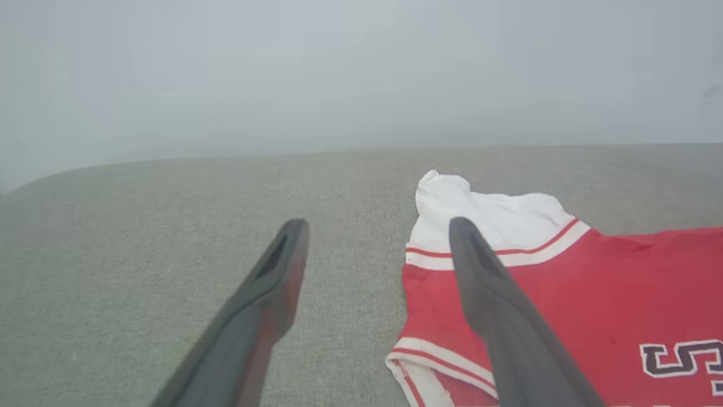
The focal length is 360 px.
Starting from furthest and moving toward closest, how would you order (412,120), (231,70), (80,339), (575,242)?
(412,120)
(231,70)
(575,242)
(80,339)

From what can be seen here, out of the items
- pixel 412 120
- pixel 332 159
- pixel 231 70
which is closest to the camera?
pixel 332 159

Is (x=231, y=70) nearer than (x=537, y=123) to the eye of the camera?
Yes

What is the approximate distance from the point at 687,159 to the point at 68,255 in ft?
2.293

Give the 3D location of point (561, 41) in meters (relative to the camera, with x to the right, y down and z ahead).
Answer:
(0.334, -0.273, 0.565)

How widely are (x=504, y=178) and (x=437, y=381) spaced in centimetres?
25.1

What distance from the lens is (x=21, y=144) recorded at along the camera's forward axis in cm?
62.6

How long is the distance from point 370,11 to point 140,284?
0.460 meters

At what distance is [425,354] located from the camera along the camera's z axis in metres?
0.219

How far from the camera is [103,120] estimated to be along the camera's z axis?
1.995ft

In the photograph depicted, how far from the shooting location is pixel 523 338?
0.066 meters

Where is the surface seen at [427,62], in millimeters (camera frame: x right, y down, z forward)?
(107, -231, 574)

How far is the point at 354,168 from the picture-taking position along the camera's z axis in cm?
41.2

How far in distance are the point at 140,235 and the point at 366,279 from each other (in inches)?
8.06

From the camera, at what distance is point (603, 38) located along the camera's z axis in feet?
1.858

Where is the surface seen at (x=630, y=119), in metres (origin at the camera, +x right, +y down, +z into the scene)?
(0.538, -0.170, 0.663)

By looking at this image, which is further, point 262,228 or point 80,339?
point 262,228

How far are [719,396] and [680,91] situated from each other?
0.689 m

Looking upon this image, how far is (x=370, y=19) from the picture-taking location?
531 millimetres

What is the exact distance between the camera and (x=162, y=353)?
0.761ft

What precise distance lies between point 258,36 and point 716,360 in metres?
0.618

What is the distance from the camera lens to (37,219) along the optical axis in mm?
356
